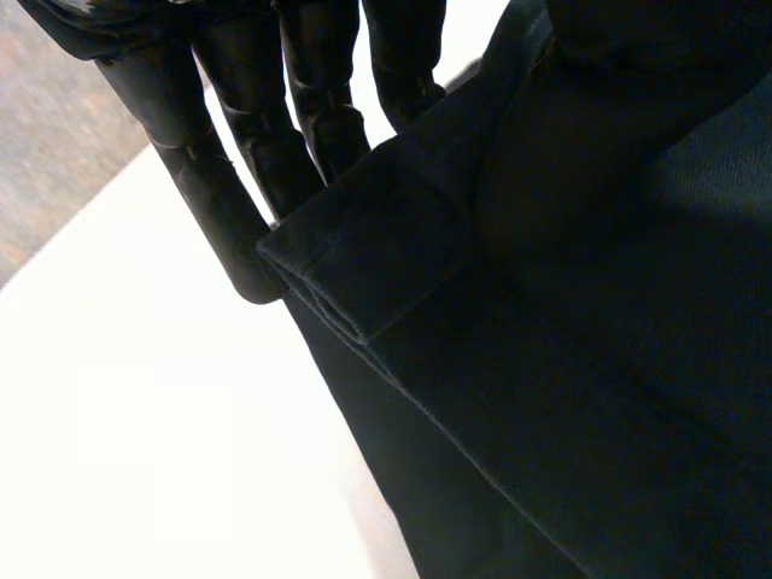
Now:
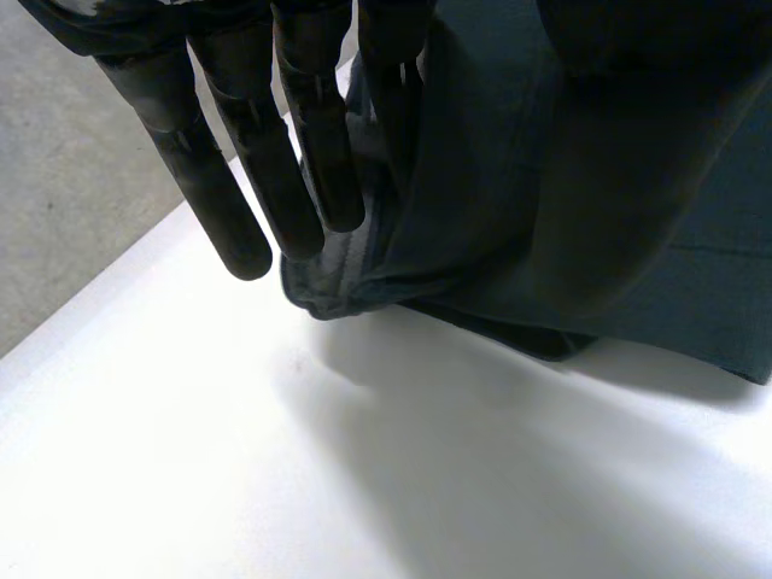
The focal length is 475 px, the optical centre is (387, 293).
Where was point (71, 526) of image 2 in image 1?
[229, 449]
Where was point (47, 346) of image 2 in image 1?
[135, 200]
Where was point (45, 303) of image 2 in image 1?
[122, 148]
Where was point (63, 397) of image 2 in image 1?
[171, 266]
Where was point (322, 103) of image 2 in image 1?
moved
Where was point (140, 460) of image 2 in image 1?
[312, 375]
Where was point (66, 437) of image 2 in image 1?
[190, 321]
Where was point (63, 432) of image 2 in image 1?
[183, 313]
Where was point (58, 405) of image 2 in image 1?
[167, 276]
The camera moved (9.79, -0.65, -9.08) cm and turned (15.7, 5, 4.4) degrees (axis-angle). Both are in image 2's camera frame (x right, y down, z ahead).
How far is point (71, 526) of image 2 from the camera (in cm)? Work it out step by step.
Match in image 1: (229, 449)
Lens distortion: small
Corrected for the turn = (229, 449) rotated by (-15.7, -5, -4.4) degrees = (174, 638)
Shift in y = 638 − 526 = 112 px
Pixels from centre = 638 − 293 = 345 px
Depth = (focal length × move down − pixels from centre × move ahead) / shift = (475 × (-0.65) − 345 × (-9.08)) / 112 = (-308.75 − (-3132.6)) / 112 = 2823.85 / 112 = 25.2 cm
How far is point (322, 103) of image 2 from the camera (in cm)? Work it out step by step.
Match in image 1: it moved, so can't triangulate
Depth by eye ≈ 13.2 cm
